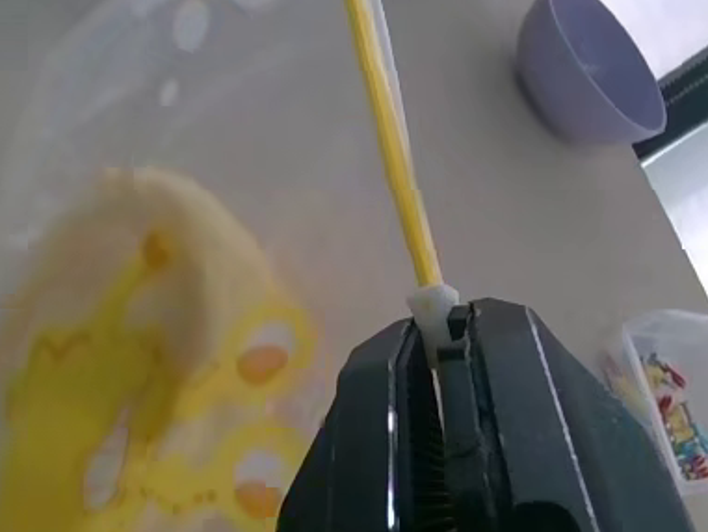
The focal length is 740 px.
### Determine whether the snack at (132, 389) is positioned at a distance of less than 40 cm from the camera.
yes

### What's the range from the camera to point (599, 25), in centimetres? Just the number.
59.1

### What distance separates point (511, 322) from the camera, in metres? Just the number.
0.083

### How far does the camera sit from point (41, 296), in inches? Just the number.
6.8

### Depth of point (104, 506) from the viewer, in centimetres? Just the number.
17.2

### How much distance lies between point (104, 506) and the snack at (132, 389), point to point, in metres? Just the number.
0.029

